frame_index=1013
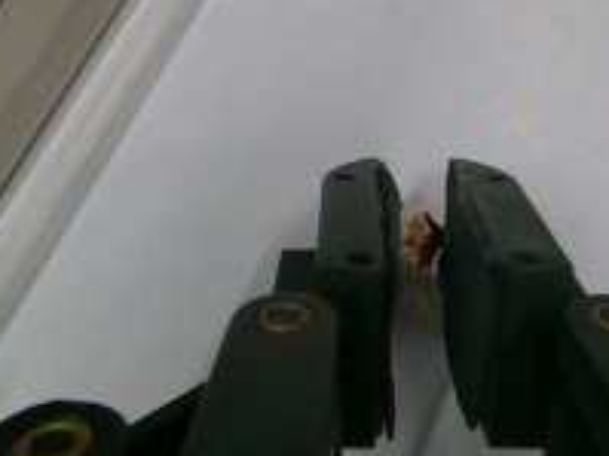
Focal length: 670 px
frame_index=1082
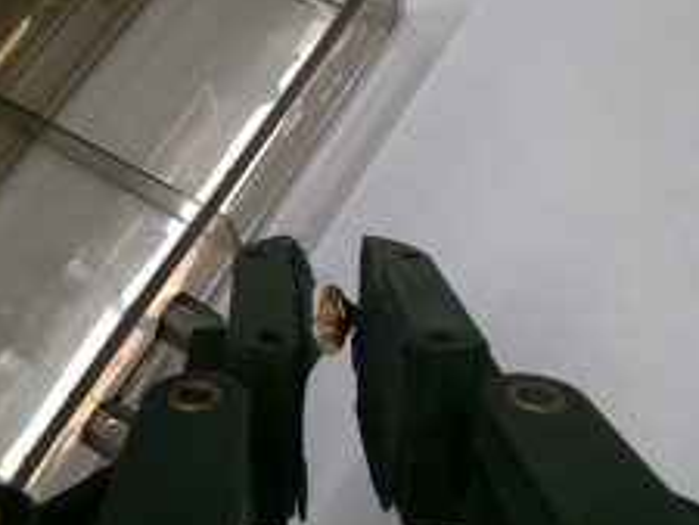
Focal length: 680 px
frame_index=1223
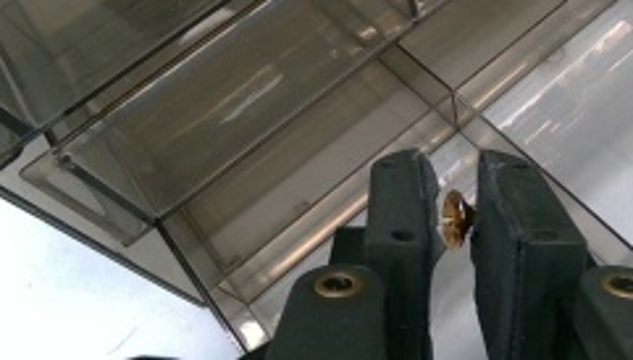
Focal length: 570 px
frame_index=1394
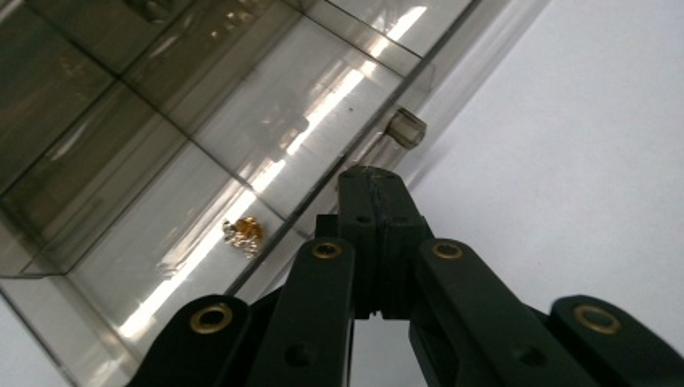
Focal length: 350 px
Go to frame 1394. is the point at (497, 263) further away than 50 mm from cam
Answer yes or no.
Yes.

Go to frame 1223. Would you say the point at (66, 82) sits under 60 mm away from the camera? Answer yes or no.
No.

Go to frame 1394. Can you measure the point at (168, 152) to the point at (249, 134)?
Looks like 35 mm.

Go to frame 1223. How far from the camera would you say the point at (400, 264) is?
The depth is 76 mm.

